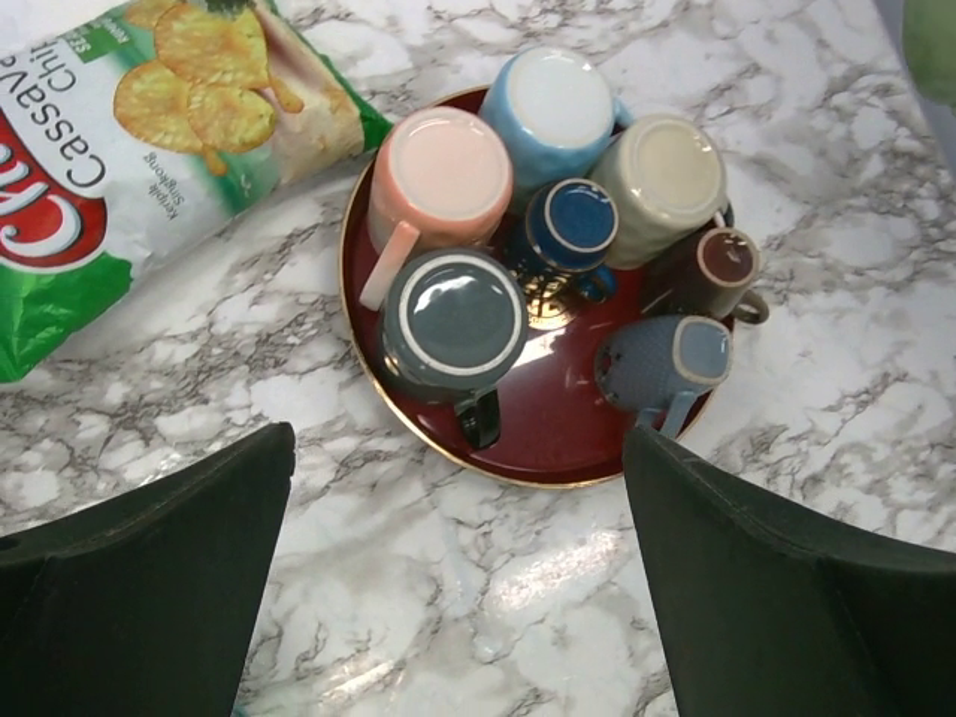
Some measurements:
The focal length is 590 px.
In a selfie-style mirrored version of this photo, is the cream mug at (662, 172) on the right side?
no
From the camera's own point of view, is the cream mug at (662, 172) toward its left or right?
right
